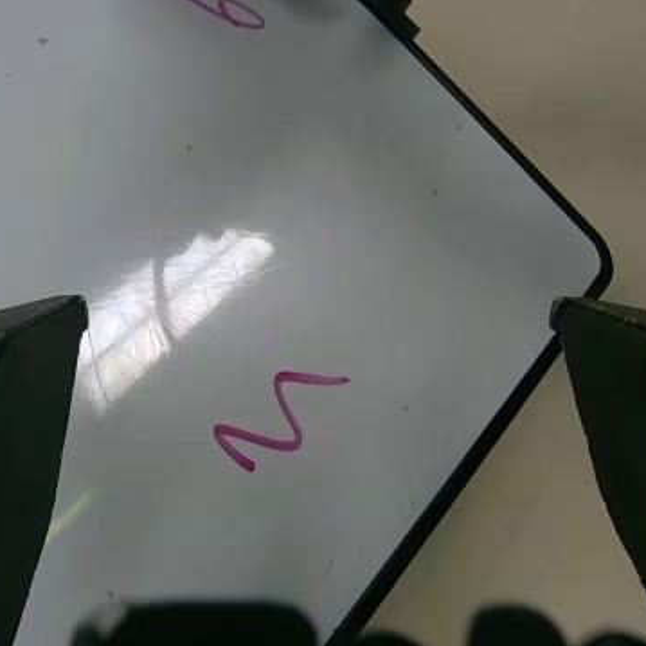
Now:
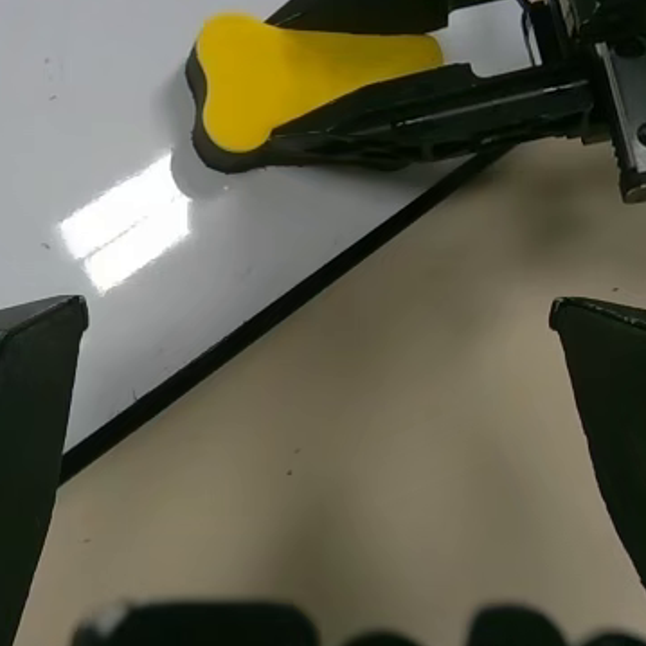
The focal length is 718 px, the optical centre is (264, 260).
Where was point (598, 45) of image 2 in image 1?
moved
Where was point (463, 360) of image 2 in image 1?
[543, 596]
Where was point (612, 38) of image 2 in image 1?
moved
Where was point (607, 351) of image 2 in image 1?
on the gripper
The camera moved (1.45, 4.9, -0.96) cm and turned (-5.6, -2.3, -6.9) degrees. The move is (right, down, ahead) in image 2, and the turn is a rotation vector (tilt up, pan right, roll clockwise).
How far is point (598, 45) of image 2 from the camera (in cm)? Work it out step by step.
Same point in image 1: it moved, so can't triangulate
Depth by eye ≈ 15.7 cm
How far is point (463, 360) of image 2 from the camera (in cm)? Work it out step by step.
Same point in image 1: (543, 596)
Lens distortion: small
With the camera's turn undone = (543, 596) rotated by (5.6, 2.3, 6.9) degrees = (527, 550)
Shift in y = 550 - 360 = 190 px
Pixels from centre = 550 - 260 = 290 px
Depth = (focal length * move down - pixels from centre * move ahead) / shift = (718 * 4.9 - 290 * (-0.96)) / 190 = (3518.2 - (-278.4)) / 190 = 3796.6 / 190 = 20.0 cm
